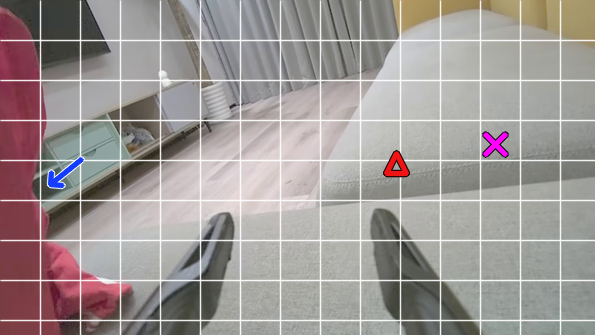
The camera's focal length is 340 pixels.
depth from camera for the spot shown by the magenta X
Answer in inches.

Around 18.3 inches.

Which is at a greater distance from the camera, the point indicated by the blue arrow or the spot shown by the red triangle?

The point indicated by the blue arrow.

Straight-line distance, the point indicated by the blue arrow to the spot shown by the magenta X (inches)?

Around 92.6 inches.

